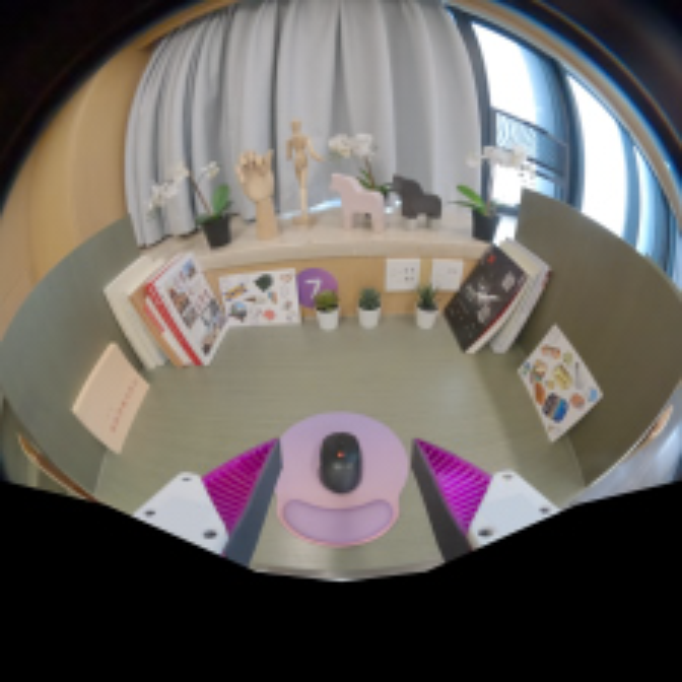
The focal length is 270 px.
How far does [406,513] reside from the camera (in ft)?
1.094

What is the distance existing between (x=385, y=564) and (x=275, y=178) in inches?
42.60

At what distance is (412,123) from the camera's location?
697 mm

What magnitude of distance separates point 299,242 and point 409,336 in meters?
0.360

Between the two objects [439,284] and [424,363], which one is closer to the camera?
[424,363]

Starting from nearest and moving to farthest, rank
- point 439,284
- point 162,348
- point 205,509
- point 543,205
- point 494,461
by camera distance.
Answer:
point 205,509
point 494,461
point 543,205
point 162,348
point 439,284

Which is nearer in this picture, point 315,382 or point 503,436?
point 503,436

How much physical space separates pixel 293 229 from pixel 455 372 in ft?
1.874

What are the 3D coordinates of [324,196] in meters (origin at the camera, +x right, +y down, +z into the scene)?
(-0.066, -0.548, 0.912)

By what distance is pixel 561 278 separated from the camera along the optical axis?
40.6 centimetres

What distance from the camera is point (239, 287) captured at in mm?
662

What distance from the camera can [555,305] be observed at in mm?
439

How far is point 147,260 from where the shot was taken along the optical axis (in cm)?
55.7

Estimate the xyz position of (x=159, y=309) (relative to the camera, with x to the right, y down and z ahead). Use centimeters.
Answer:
(-40.5, -6.9, 49.0)

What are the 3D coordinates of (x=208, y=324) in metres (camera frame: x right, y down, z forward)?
(-0.342, -0.041, 0.626)

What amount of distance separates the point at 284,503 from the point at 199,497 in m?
0.325

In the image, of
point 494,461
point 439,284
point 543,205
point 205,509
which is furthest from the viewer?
point 439,284

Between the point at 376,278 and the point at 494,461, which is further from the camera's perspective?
the point at 376,278

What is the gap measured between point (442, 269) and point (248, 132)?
77.1 centimetres

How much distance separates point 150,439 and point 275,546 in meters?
0.351

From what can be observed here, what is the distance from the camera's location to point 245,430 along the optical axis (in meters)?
0.462

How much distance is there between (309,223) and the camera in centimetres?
73.5

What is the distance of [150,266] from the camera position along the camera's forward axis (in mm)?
547
